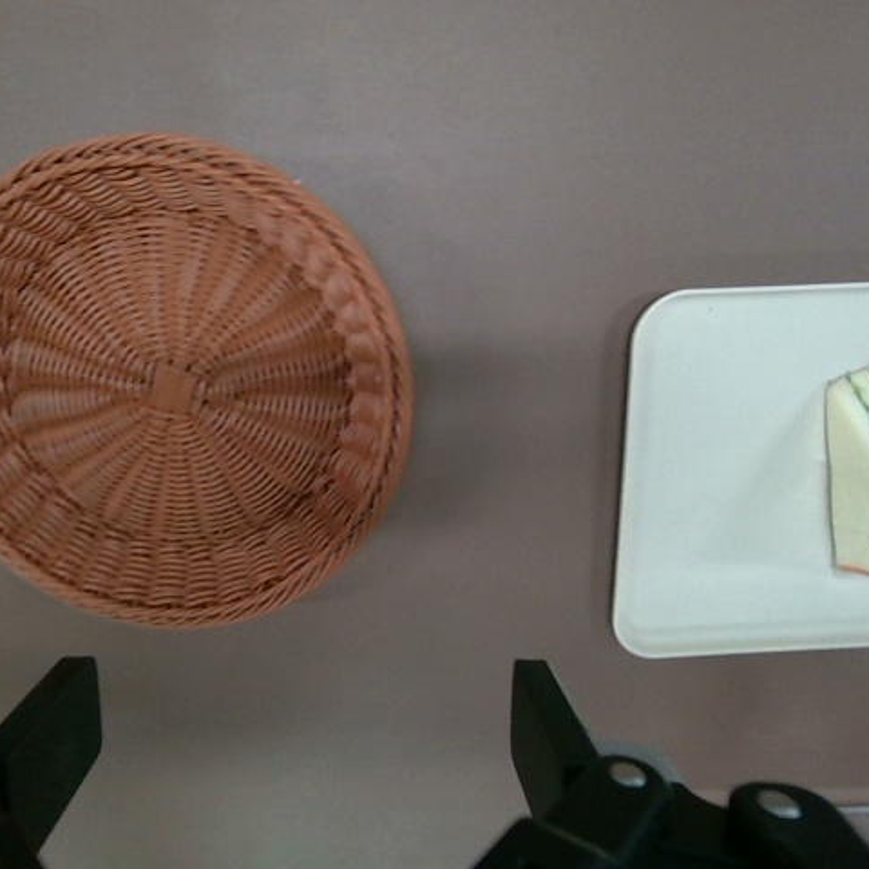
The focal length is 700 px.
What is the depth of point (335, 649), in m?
0.517
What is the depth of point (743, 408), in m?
0.470
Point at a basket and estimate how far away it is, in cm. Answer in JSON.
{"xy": [160, 370], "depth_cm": 44.3}
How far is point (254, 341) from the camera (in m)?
0.439
